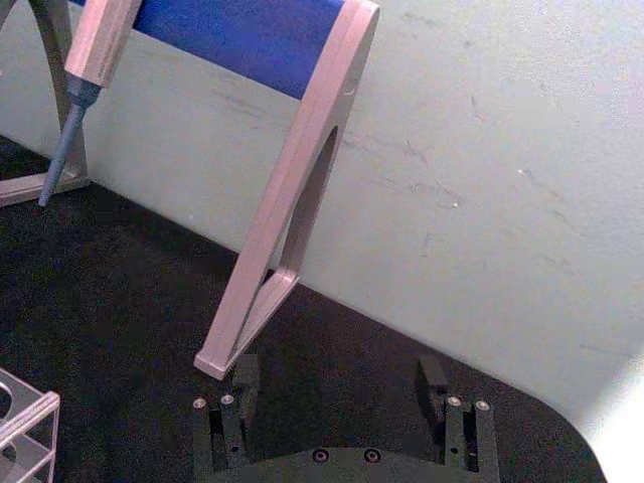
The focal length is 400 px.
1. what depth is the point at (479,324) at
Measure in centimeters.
41.2
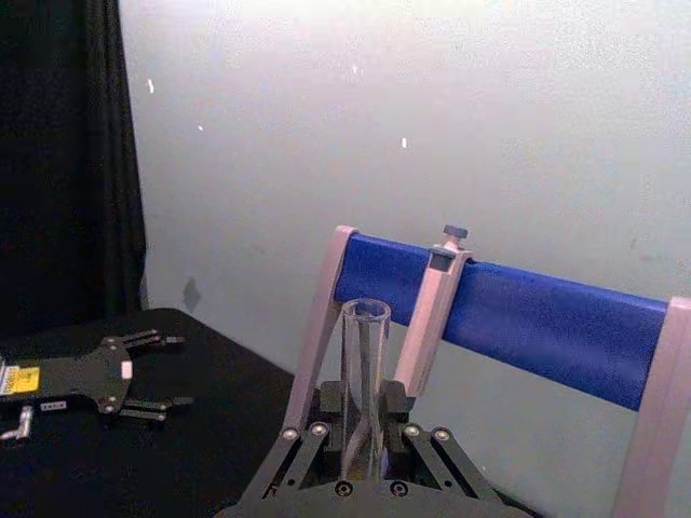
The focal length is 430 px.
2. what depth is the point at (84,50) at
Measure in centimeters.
86.2
